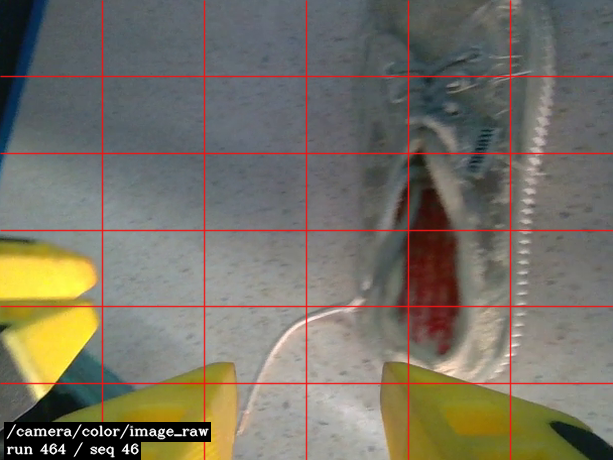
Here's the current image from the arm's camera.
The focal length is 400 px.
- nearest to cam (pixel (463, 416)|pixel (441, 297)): pixel (463, 416)
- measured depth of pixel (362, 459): 23.3cm
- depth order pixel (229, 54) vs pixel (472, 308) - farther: pixel (229, 54)
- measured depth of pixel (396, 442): 8.0cm
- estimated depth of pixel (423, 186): 16.5cm
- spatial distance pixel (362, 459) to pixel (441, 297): 13.6cm
